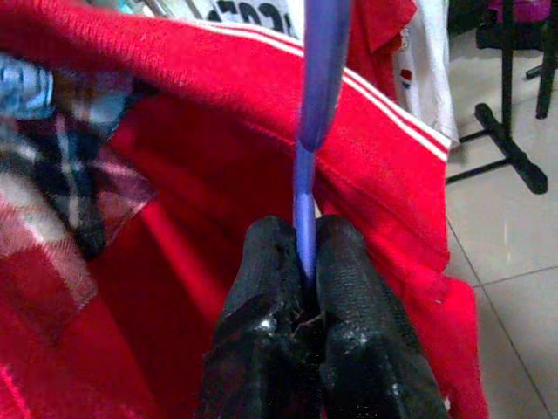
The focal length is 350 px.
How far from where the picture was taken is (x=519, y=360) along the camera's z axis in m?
0.686

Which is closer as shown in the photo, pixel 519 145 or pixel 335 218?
pixel 335 218

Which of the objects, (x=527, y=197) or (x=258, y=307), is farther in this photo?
(x=527, y=197)

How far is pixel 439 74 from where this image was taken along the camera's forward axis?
0.701 meters

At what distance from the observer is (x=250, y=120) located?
0.105 m

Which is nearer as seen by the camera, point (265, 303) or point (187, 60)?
point (265, 303)

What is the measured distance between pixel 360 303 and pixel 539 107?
118.3 cm

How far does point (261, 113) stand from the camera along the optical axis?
0.102 meters

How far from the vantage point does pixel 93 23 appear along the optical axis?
8.9cm

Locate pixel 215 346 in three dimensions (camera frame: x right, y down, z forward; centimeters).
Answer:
(-1.1, 2.5, 6.1)

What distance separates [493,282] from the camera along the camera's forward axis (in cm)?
79.2

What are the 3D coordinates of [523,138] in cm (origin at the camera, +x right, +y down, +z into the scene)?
(67.5, -18.1, 97.3)

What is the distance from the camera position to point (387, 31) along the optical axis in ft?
1.968

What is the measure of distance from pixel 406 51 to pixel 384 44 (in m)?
0.106

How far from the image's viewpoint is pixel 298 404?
0.057m

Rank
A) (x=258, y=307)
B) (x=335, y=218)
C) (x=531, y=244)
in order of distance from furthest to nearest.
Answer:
(x=531, y=244) → (x=335, y=218) → (x=258, y=307)

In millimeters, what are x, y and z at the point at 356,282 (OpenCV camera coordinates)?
(14, 15, 65)

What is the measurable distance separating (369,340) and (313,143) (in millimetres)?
37

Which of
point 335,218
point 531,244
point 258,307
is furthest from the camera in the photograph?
point 531,244

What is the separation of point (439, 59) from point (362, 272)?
0.740 meters

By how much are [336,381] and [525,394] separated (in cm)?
81.0

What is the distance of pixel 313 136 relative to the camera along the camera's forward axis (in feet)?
0.221
